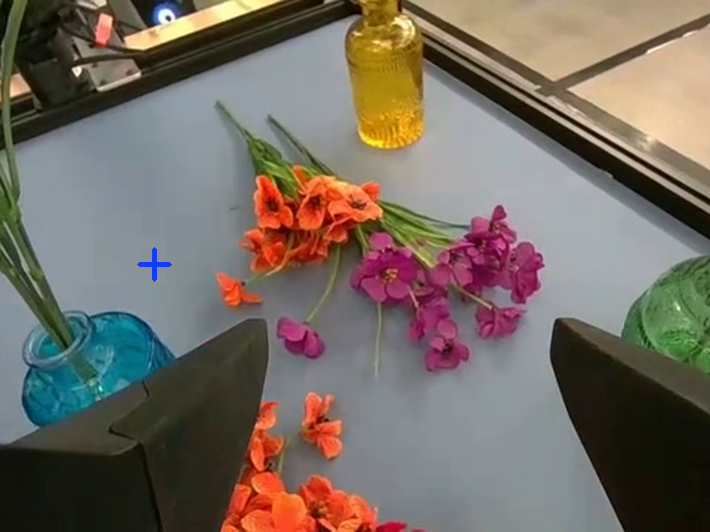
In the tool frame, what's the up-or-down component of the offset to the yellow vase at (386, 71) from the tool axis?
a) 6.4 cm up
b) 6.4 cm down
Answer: a
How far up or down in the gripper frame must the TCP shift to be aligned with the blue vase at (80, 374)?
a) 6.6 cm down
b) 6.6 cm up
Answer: a
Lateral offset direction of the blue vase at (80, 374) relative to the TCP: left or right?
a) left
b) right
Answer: a
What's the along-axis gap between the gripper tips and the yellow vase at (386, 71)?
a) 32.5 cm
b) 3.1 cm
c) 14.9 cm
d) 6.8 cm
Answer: a
